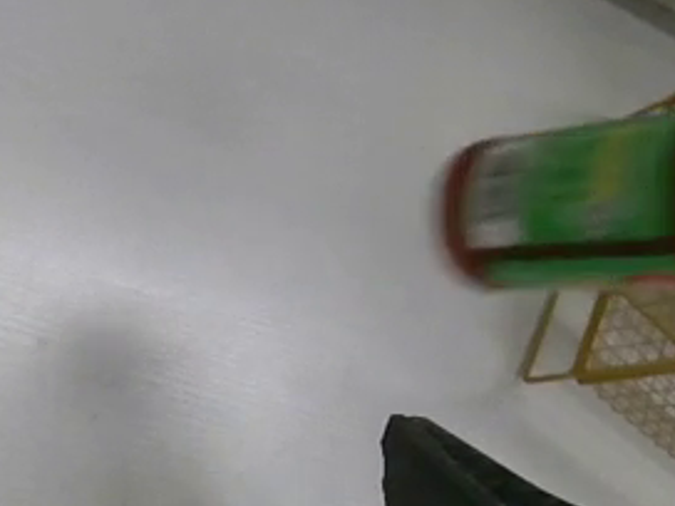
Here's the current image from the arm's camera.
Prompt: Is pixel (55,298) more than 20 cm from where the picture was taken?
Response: Yep

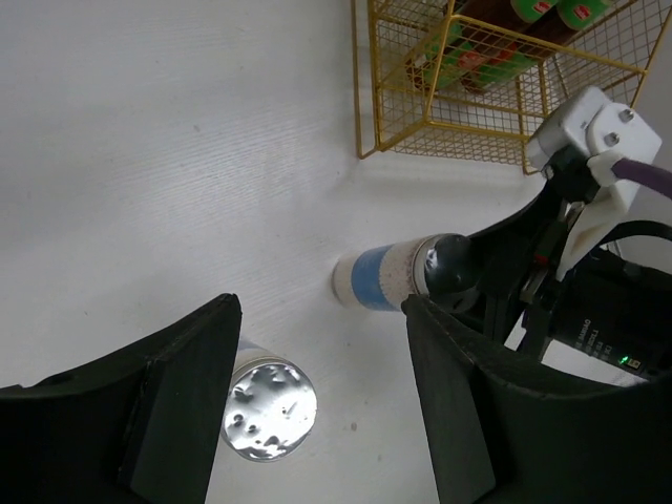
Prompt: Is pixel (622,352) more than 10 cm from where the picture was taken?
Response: Yep

